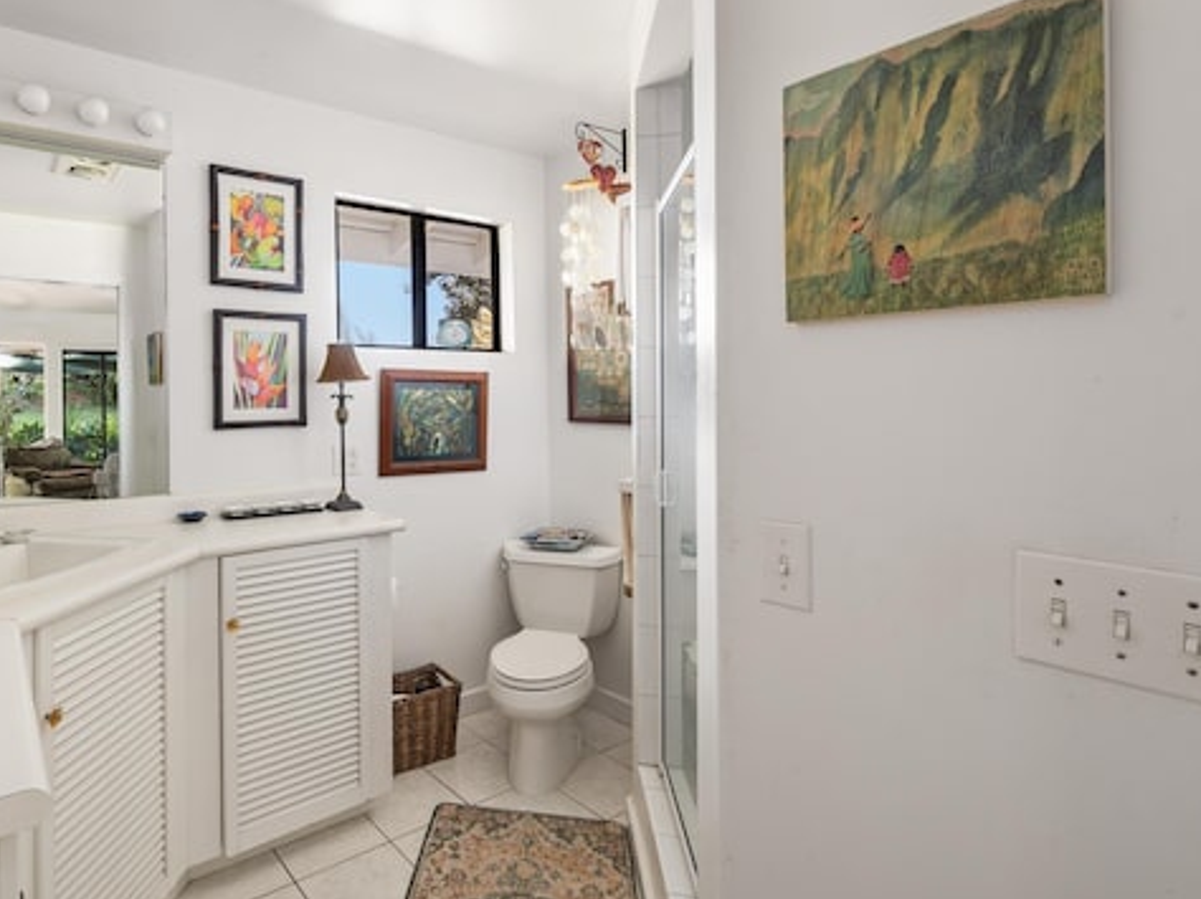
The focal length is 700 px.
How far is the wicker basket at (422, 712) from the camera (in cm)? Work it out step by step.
Opposite edges: (425, 663), (427, 766)
Physical size ≈ 37.1 cm
Size in the image = √((427 − 425)² + (766 − 663)²) = 103 px
Distance = focal length × physical size ÷ size in the image = 700 × 37.1 ÷ 103 = 252.1 cm
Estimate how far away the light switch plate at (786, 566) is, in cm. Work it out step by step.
Opposite edges: (787, 522), (787, 609)
Physical size ≈ 13.0 cm
Size in the image = 609 − 522 = 87 px
Distance = focal length × physical size ÷ size in the image = 700 × 13.0 ÷ 87 = 104.6 cm
